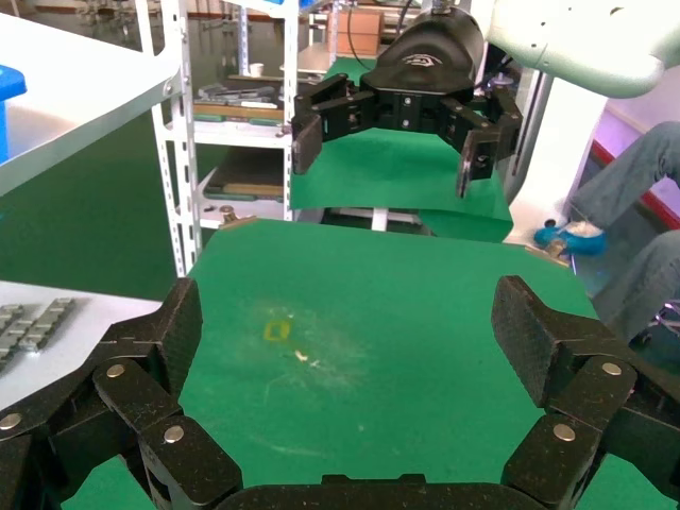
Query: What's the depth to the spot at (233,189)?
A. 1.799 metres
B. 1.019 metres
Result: A
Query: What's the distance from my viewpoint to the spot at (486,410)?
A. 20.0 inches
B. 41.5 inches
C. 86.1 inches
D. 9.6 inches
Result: A
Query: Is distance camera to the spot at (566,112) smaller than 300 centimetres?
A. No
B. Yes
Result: B
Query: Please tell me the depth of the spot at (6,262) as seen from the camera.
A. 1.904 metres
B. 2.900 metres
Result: A
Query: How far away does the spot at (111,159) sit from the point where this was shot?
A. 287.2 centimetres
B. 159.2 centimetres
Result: A
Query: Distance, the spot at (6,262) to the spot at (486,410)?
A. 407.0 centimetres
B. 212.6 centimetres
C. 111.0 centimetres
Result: B
